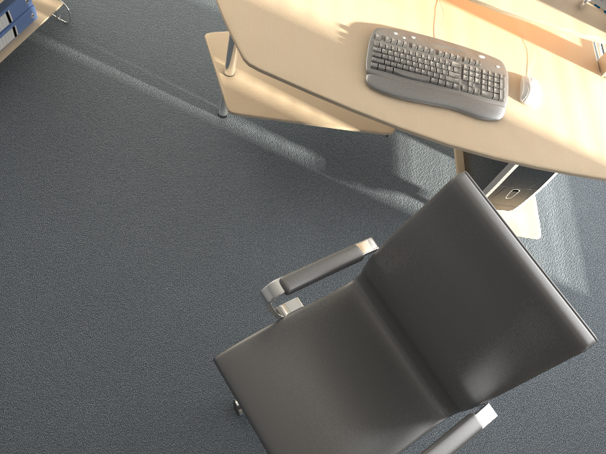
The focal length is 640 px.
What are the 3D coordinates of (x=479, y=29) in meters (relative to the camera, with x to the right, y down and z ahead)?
(0.60, -0.68, 2.21)

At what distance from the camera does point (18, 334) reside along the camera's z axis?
7.10 feet

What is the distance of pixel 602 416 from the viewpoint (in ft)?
8.14

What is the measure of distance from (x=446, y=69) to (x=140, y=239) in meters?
1.25

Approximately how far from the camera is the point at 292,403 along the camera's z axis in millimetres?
1708

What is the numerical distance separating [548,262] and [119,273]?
69.6 inches

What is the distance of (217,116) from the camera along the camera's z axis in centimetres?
271

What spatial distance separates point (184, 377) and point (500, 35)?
161cm

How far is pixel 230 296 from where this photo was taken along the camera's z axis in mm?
2381

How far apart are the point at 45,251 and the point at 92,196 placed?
0.92ft

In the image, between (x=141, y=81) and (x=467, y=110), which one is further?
(x=141, y=81)

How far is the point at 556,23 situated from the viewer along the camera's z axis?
206 centimetres

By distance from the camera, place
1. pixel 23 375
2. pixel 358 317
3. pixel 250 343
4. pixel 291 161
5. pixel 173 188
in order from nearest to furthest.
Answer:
pixel 250 343, pixel 358 317, pixel 23 375, pixel 173 188, pixel 291 161

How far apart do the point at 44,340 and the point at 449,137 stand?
151 centimetres

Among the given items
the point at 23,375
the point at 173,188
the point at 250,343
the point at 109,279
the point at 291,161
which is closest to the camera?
the point at 250,343

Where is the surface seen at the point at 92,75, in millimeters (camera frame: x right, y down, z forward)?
(-885, -636, 2676)

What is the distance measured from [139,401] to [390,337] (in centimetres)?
89

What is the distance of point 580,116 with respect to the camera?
2.13 m

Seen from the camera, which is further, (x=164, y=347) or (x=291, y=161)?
(x=291, y=161)

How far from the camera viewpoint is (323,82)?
1.97 m

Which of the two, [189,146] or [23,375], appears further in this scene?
[189,146]

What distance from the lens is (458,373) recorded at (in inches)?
65.3

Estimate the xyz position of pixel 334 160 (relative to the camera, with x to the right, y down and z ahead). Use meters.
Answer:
(0.14, -0.29, 2.74)
